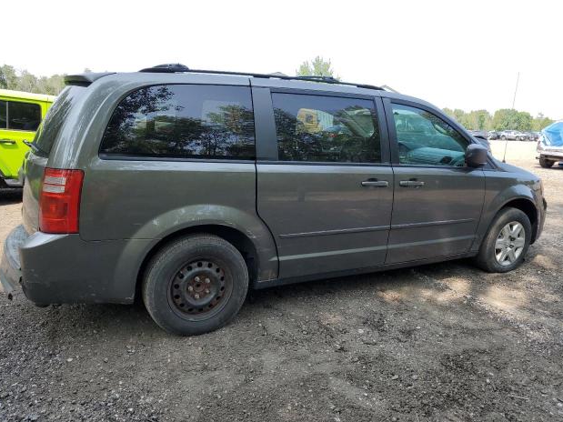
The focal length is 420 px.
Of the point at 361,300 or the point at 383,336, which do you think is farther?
the point at 361,300

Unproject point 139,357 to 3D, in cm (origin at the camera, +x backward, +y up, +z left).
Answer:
(-272, -95, 92)

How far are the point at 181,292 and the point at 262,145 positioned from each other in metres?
1.19

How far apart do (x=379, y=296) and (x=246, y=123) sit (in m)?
1.96

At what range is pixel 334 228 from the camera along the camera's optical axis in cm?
335

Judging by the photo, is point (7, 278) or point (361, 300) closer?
point (7, 278)

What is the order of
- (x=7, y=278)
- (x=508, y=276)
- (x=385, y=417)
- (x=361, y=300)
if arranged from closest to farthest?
(x=385, y=417) → (x=7, y=278) → (x=361, y=300) → (x=508, y=276)

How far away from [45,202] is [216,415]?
5.20ft

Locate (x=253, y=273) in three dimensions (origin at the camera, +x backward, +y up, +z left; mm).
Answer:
(-3215, -478, 216)

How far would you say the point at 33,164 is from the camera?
2.84m

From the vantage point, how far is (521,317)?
3450mm

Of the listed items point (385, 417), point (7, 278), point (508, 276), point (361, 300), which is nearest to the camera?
point (385, 417)

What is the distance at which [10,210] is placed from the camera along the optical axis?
6.81m

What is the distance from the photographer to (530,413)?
2310 millimetres

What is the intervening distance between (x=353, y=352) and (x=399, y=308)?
2.83ft

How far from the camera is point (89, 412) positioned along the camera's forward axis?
223 centimetres

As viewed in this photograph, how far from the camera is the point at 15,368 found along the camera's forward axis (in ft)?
8.37

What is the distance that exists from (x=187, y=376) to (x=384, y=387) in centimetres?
119

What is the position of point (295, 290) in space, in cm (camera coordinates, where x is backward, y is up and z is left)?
(-385, -73, -13)

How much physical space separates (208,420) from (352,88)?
2717 mm

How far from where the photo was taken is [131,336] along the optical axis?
2.97 m

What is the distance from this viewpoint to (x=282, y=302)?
360 centimetres
